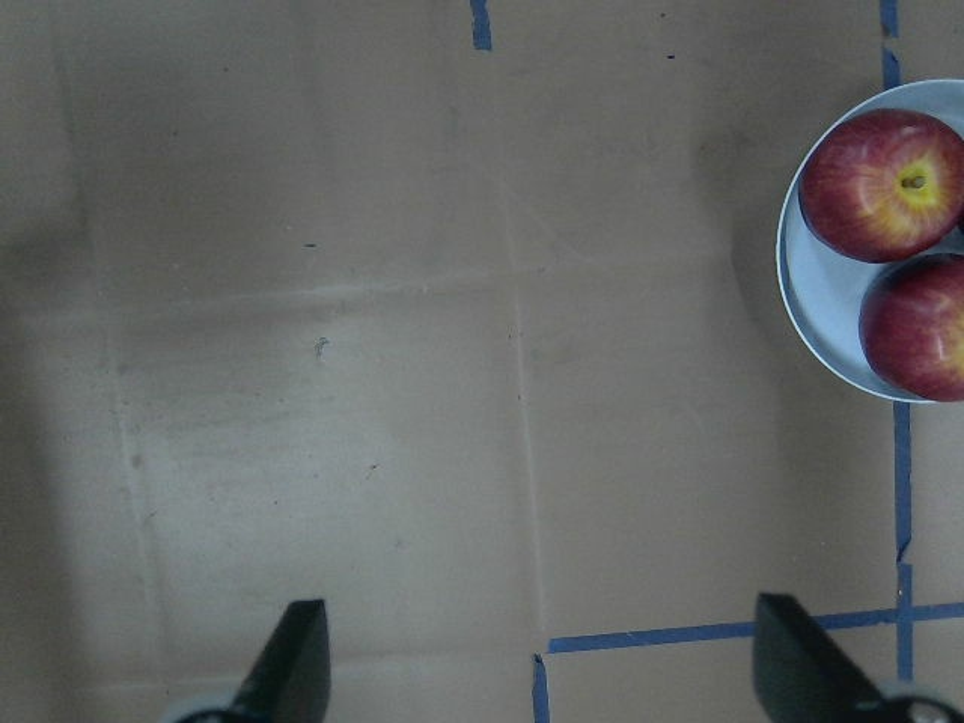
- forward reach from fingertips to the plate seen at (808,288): 262 millimeters
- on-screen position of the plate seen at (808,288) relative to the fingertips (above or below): above
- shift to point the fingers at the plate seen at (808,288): 176 millimeters to the right and 76 millimeters up
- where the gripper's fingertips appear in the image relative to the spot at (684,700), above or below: above
